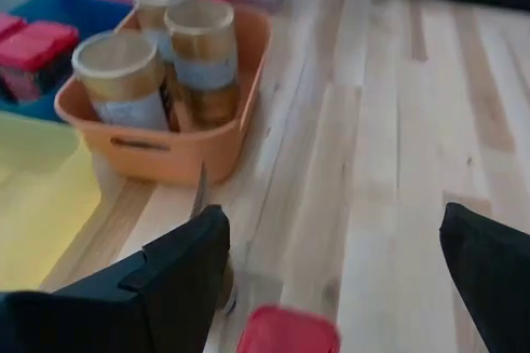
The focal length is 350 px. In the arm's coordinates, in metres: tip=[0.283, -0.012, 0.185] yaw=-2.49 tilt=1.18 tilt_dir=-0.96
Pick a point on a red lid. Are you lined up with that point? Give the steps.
Red lid: pixel (283, 330)
Where the gripper would land if lowered vertically: (306, 335)
Offset right in the image: about -0.012 m
Offset up in the image: about 0.001 m
Image right, in the arm's axes = (cos(yaw), sin(yaw)) = (cos(-2.49), sin(-2.49)) = (-0.795, -0.606)
Image up, in the arm's axes = (-sin(yaw), cos(yaw)) = (0.606, -0.795)
Move = offset right * image right + offset up * image up = -0.012 * (-0.795, -0.606) + 0.001 * (0.606, -0.795) = (0.010, 0.006) m
Target = tip + move = (0.283, -0.012) + (0.010, 0.006) = (0.293, -0.006) m
Distance to move = sqrt(0.010^2 + 0.006^2) = 0.012 m
Lined up (within 0.02 m)? 0.012 < 0.02, so yes
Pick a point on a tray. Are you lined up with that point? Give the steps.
Tray: pixel (161, 157)
Where the gripper would land if lowered vertically: (306, 335)
Offset right in the image: about -0.115 m
Offset up in the image: about 0.141 m
Image right, in the arm's axes = (cos(yaw), sin(yaw)) = (cos(-2.49), sin(-2.49)) = (-0.795, -0.606)
Image up, in the arm's axes = (-sin(yaw), cos(yaw)) = (0.606, -0.795)
Move = offset right * image right + offset up * image up = -0.115 * (-0.795, -0.606) + 0.141 * (0.606, -0.795) = (0.177, -0.042) m
Target = tip + move = (0.283, -0.012) + (0.177, -0.042) = (0.460, -0.054) m
Distance to move = sqrt(0.177^2 + (-0.042)^2) = 0.182 m
Lined up (within 0.02 m)? 0.182 >= 0.02, so no
